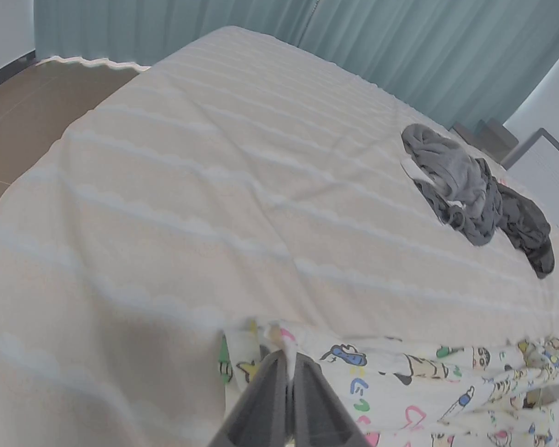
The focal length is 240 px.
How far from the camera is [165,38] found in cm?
109.8

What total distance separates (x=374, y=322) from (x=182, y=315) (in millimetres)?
173

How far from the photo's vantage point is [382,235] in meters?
0.301

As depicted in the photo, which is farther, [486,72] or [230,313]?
[486,72]

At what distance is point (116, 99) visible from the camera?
11.77 inches

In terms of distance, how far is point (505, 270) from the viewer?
40.4 centimetres

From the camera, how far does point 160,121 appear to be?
29.1 cm

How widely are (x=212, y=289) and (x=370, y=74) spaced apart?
5.025 ft

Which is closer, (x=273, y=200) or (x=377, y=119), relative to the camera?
(x=273, y=200)

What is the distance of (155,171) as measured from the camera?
9.30 inches

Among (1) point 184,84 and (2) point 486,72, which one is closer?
(1) point 184,84

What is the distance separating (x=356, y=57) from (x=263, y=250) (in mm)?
1428

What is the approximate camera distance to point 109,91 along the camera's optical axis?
103.5 centimetres

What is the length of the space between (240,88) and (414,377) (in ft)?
1.687

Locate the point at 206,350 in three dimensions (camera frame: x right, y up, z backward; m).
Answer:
(-0.052, -0.089, -0.152)

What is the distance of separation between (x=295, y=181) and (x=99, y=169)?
0.228 m

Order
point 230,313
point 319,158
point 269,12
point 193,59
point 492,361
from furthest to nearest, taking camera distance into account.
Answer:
point 269,12, point 193,59, point 319,158, point 492,361, point 230,313

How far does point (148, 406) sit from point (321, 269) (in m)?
0.184

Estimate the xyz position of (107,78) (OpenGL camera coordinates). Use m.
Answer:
(-1.026, 0.869, -1.113)

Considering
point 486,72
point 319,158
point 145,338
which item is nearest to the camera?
point 145,338

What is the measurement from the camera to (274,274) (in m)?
0.209

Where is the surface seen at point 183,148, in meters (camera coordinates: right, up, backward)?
(-0.116, 0.090, -0.270)

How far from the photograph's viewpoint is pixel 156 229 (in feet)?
0.646
